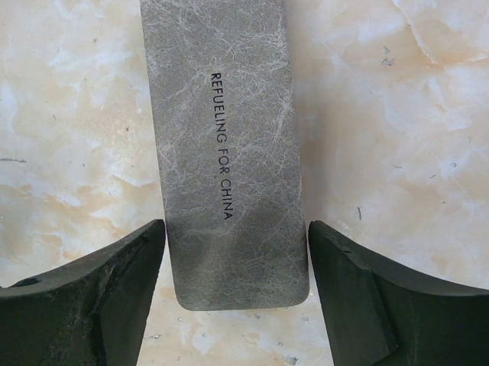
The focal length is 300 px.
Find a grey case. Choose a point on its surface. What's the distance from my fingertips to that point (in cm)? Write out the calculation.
Where the fingertips would meet: pixel (236, 226), depth ≈ 14.9 cm
Grey case: pixel (218, 56), depth ≈ 13.3 cm
Forward = object depth − fingertip depth = 13.3 − 14.9 = -1.6 cm
Right of the fingertips ≈ -0.8 cm
Down from the fingertips ≈ -7.7 cm
Total distance = √(forward² + right² + down²) = √((-1.6)² + (-0.8)² + (-7.7)²) = 7.9 cm
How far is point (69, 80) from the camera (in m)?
0.174
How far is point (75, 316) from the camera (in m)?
0.068
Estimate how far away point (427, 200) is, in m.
0.163
